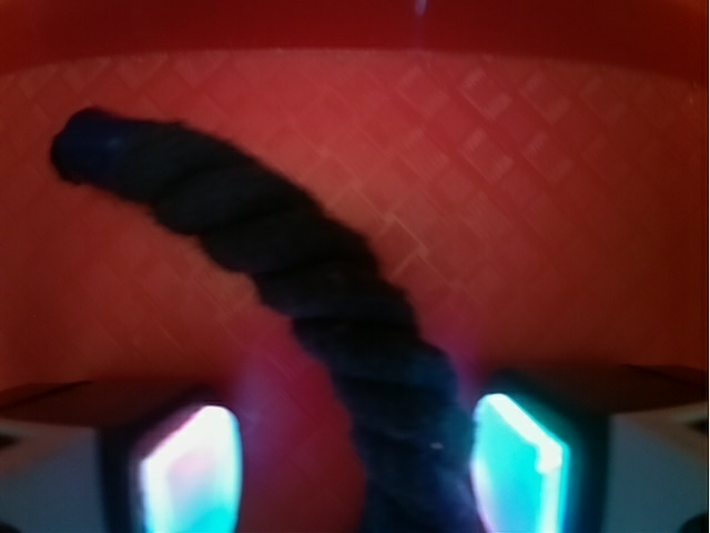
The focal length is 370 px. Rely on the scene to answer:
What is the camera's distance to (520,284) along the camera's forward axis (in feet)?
0.242

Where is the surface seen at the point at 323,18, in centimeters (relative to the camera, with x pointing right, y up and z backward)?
(-0.3, 4.9, -6.8)

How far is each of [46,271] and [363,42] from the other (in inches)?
3.15

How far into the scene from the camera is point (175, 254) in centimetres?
7.2

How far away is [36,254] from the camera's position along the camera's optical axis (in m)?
0.072

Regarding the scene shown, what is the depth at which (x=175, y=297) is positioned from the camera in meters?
0.072

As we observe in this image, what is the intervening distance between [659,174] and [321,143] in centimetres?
7.5

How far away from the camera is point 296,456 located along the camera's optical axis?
0.073m

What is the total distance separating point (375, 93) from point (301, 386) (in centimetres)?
6.1

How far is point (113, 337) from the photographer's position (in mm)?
72

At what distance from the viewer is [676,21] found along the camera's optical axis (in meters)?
0.062

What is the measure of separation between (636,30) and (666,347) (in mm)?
68

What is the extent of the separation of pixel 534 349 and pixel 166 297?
2.96 inches

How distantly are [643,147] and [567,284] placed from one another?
0.118 feet

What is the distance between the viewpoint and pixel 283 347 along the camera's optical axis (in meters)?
0.073

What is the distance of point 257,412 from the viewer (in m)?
0.073

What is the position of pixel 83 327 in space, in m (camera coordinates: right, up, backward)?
(-0.052, -0.011, -0.072)

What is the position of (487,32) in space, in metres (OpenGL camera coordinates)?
(0.030, 0.048, -0.070)
